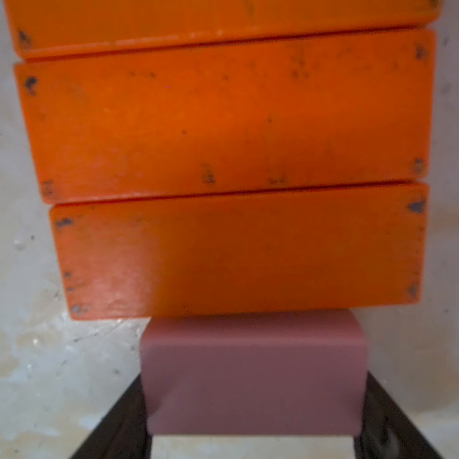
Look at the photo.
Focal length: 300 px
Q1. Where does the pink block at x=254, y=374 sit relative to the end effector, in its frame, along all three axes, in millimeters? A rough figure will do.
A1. 2mm right; 19mm up; 8mm back.

